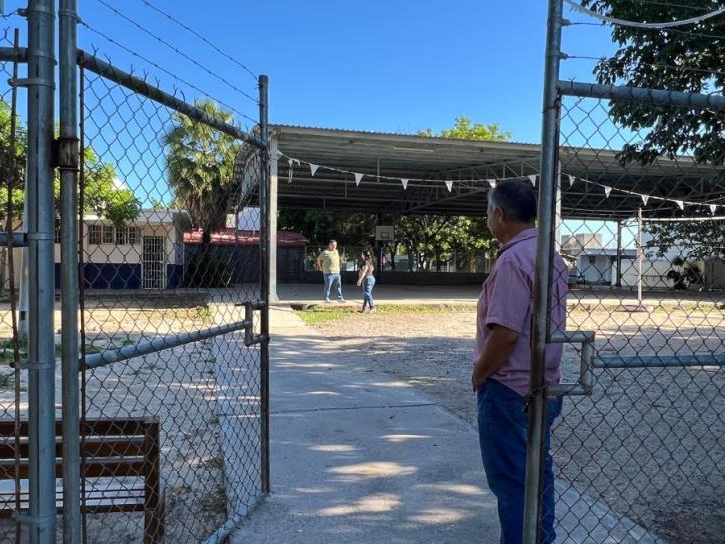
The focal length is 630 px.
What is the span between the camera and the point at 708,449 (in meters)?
4.88

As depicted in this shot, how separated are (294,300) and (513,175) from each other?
336 inches

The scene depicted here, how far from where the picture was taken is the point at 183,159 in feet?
11.5

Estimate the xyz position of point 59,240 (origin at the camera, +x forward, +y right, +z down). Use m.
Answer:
(1.96, -0.95, -0.10)

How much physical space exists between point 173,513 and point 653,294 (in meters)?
20.1

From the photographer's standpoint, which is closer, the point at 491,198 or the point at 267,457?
the point at 491,198

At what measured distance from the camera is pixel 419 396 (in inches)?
260

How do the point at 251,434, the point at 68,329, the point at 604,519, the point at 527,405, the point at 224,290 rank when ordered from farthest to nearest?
the point at 251,434
the point at 224,290
the point at 604,519
the point at 527,405
the point at 68,329

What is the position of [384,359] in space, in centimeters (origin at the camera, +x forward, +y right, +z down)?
(922, 32, 127)

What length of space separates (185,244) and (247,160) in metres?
0.64

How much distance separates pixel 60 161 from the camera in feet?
6.05

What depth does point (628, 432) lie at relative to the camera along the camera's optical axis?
5429 millimetres

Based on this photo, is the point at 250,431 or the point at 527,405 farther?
the point at 250,431

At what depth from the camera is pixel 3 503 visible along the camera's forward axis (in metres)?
2.97

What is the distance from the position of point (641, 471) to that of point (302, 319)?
34.6 ft

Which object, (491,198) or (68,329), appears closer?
(68,329)

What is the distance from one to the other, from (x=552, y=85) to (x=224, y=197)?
5.90ft

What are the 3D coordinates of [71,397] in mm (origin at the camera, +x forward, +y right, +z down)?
(1990, -923, 398)

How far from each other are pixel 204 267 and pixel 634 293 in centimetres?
1829

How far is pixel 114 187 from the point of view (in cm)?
266

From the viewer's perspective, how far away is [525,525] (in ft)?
7.71

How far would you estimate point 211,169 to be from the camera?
10.8 feet

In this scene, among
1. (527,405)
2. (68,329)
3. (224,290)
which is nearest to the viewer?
(68,329)
